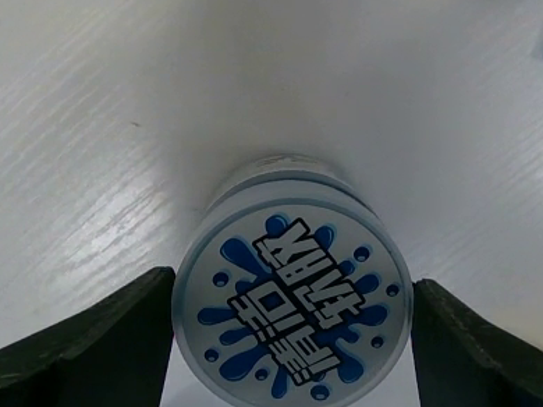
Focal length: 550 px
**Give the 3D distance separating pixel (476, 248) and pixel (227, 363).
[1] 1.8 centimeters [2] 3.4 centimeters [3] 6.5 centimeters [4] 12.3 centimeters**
[4] 12.3 centimeters

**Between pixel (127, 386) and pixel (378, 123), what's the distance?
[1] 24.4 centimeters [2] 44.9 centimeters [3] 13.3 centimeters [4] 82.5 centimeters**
[3] 13.3 centimeters

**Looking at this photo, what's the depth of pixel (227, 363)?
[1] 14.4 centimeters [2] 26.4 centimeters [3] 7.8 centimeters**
[1] 14.4 centimeters

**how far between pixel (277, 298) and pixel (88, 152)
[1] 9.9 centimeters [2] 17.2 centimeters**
[1] 9.9 centimeters

